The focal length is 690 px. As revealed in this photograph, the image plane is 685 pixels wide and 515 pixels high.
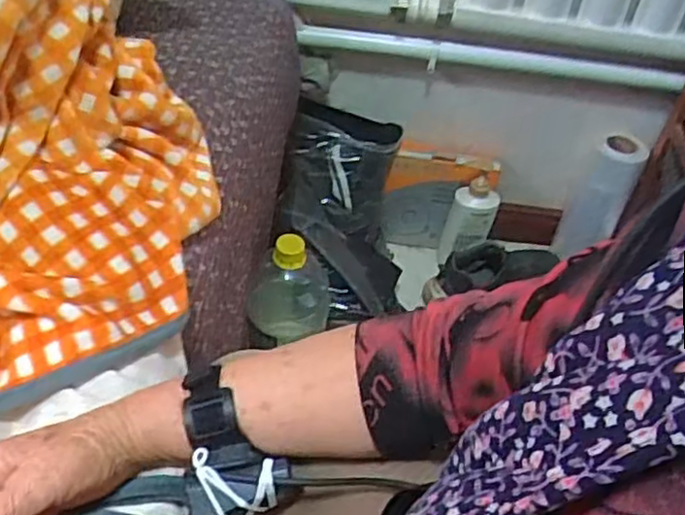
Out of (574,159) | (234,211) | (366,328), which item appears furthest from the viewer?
(574,159)

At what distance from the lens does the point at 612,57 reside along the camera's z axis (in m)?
1.057

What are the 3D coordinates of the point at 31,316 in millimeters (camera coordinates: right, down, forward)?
(-217, 41, 484)

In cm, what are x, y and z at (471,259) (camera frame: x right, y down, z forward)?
(23.5, 0.4, 127.2)

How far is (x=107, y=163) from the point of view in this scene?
1.874 feet

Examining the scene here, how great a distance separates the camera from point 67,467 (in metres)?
0.428

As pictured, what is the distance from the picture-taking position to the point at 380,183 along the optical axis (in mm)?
1238

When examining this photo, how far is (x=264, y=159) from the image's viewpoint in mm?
877

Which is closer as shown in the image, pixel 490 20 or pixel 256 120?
pixel 256 120

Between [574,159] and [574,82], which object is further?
[574,159]

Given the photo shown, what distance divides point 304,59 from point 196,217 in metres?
0.569

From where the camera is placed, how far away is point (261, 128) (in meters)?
0.851

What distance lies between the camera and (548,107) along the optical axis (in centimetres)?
115.9

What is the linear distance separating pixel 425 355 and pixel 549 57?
0.784 m

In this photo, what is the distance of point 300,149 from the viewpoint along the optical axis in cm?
118.8

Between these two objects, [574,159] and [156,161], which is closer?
[156,161]

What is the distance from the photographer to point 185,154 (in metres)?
0.658

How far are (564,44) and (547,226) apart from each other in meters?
0.399

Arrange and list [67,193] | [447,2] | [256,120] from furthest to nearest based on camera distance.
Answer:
[447,2], [256,120], [67,193]

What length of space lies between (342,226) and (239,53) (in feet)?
1.407

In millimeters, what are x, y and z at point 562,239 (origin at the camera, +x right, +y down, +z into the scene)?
(410, -33, 1296)

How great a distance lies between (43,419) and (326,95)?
825 millimetres

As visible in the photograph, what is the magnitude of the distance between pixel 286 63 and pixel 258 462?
644 mm
